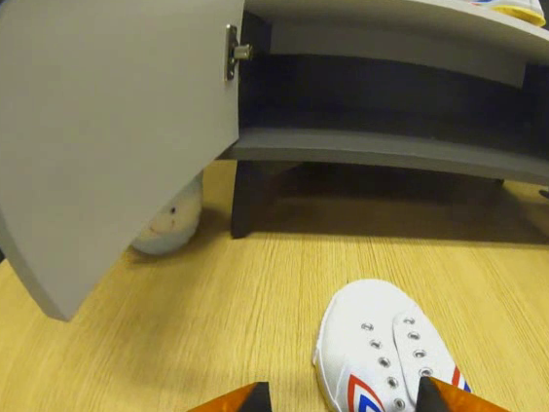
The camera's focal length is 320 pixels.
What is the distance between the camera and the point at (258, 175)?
34.5 centimeters
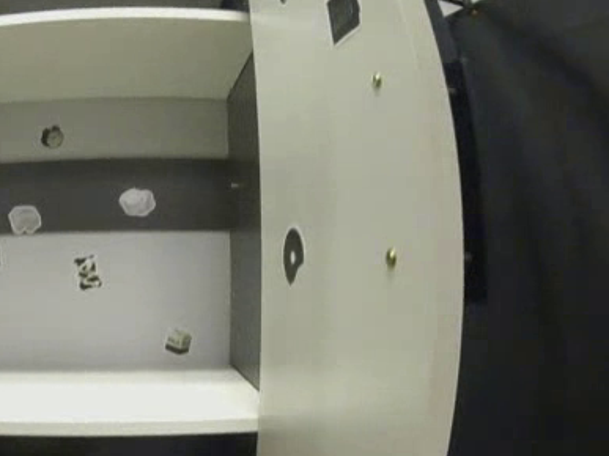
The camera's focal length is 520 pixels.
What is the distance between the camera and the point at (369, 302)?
26.1 centimeters
